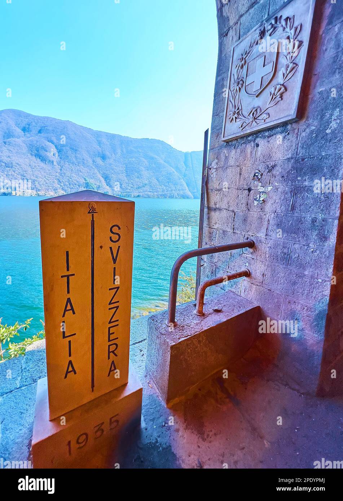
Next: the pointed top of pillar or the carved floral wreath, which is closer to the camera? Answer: pointed top of pillar
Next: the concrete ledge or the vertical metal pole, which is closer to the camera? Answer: concrete ledge
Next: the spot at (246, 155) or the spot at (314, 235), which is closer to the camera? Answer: spot at (314, 235)
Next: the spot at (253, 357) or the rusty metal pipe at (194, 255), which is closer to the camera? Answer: rusty metal pipe at (194, 255)
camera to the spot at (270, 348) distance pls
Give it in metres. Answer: 1.44
